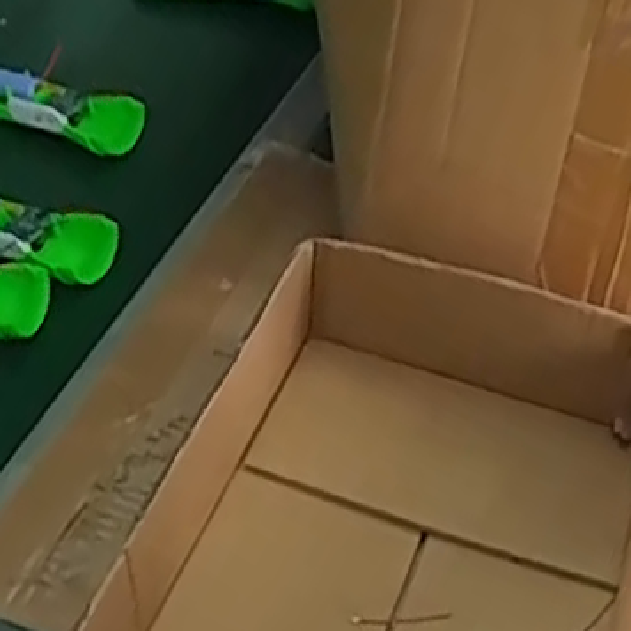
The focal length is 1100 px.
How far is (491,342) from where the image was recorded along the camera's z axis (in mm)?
578

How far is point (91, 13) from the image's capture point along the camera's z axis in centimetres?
131.8

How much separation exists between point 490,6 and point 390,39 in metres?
0.054

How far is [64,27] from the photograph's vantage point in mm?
1337

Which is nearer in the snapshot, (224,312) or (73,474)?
(73,474)

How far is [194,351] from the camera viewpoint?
2.049 ft

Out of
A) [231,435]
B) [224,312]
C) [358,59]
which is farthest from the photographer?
[224,312]

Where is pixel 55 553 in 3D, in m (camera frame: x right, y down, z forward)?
(-0.124, 0.114, 0.533)

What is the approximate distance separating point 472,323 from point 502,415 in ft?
0.190

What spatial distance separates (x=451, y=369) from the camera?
600mm

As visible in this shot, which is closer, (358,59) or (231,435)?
(231,435)

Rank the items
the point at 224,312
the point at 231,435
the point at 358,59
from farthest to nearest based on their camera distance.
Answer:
1. the point at 224,312
2. the point at 358,59
3. the point at 231,435

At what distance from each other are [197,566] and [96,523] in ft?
0.234

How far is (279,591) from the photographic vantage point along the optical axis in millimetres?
511

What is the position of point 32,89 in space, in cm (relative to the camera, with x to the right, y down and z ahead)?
(-19.0, -15.2, 75.4)

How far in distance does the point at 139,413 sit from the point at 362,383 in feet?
0.395

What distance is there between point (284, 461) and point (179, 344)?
0.357 feet

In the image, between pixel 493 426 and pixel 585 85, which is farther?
pixel 493 426

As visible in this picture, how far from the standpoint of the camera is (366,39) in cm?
56.2

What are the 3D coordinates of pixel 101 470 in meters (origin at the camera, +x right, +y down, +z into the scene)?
(-0.108, 0.079, 0.563)

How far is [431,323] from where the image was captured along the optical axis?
583 millimetres

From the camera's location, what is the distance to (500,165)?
56.8cm

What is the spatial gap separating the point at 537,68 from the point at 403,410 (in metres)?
0.191
